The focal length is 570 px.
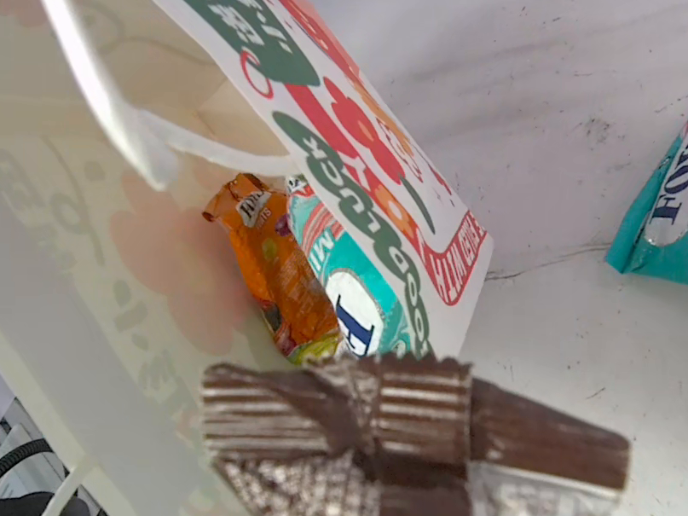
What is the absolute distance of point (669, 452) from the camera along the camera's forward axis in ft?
0.98

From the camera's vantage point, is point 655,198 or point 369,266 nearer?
point 369,266

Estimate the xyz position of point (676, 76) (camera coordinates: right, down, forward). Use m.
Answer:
(0.237, -0.120, 0.384)

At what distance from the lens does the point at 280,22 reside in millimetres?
215

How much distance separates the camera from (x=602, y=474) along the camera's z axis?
72mm

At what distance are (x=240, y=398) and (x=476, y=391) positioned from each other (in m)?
0.03

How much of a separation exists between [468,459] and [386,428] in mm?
12

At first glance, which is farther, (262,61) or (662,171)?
(662,171)

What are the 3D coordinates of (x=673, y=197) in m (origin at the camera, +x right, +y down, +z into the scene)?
(0.201, -0.034, 0.327)

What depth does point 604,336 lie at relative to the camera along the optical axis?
13.53 inches

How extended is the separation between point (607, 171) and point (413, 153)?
0.21m

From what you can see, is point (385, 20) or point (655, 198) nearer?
point (655, 198)

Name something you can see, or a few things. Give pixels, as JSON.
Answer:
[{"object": "paper bag", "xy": [4, 252]}]

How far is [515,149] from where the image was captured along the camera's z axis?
17.16 inches

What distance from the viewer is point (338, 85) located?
22.3 centimetres

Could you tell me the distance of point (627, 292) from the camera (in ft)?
1.14

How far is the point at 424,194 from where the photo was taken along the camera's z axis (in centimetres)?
23.0
